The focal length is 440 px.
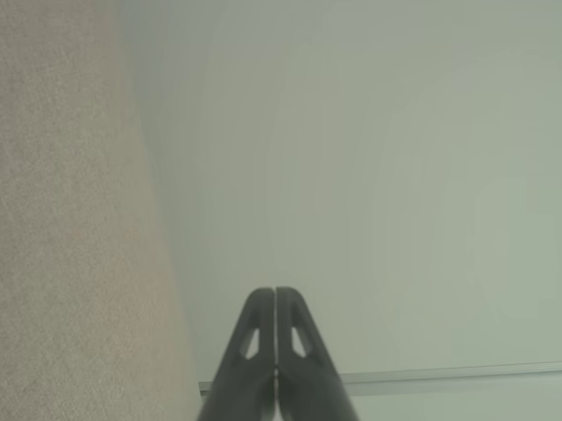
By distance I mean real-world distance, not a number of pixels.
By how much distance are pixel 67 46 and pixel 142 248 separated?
0.168 m

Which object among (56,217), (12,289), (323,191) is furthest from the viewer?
(323,191)

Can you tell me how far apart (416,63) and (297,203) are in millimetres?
241

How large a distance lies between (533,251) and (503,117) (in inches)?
8.64

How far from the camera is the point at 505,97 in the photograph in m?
0.599

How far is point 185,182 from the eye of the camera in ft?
2.183

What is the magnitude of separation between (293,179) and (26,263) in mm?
457

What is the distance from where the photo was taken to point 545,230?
0.657 meters

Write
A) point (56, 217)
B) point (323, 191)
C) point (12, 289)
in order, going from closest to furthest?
1. point (12, 289)
2. point (56, 217)
3. point (323, 191)

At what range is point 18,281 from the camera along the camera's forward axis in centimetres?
21.3

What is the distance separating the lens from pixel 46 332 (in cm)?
22.7

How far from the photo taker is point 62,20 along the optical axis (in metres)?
0.303

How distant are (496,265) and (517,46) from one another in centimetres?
31.6

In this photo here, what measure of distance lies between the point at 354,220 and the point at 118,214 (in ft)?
1.299

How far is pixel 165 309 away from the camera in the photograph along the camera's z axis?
43.0 cm

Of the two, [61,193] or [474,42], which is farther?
[474,42]

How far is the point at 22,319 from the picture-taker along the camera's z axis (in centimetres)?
21.1

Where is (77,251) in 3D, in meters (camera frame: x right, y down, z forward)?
(-0.126, 0.025, 0.270)

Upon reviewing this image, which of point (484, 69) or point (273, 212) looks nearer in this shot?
point (484, 69)

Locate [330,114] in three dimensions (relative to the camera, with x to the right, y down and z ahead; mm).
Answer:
(66, -127, 608)

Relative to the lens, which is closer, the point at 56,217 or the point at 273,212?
the point at 56,217

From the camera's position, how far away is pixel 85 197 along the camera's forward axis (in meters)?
0.293

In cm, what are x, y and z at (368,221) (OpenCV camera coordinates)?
(13.1, 1.7, 66.2)
